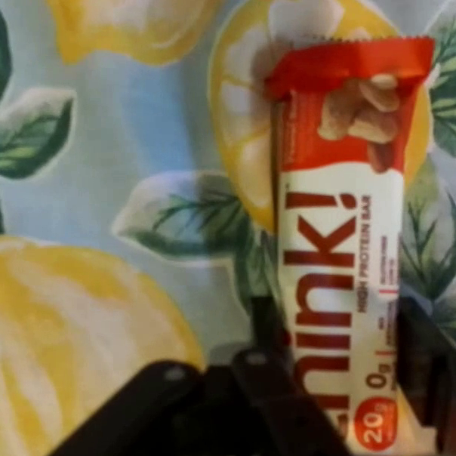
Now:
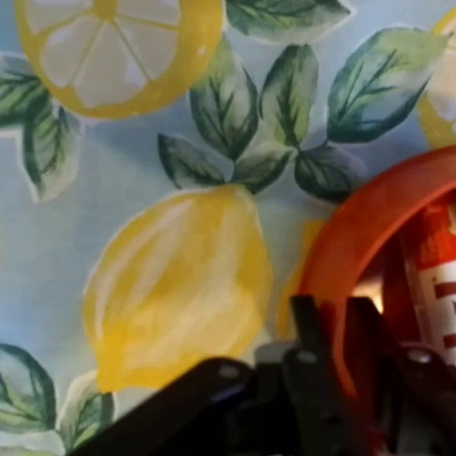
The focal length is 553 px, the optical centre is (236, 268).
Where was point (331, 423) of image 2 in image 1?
on the gripper
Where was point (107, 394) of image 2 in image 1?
out of view
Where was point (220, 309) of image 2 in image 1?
out of view
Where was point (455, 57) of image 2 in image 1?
out of view
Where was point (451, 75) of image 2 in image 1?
out of view
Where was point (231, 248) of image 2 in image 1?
hidden
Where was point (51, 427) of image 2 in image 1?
out of view
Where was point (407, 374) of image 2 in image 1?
on the gripper
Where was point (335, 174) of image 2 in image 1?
out of view
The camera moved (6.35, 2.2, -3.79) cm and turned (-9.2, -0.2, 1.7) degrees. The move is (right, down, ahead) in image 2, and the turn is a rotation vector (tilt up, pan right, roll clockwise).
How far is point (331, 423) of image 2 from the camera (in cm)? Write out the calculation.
In image 1: it moves with the camera, so can't triangulate
Depth ≈ 9.6 cm
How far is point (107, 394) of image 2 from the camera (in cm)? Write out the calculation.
In image 1: out of view, so can't triangulate
Depth ≈ 22.5 cm
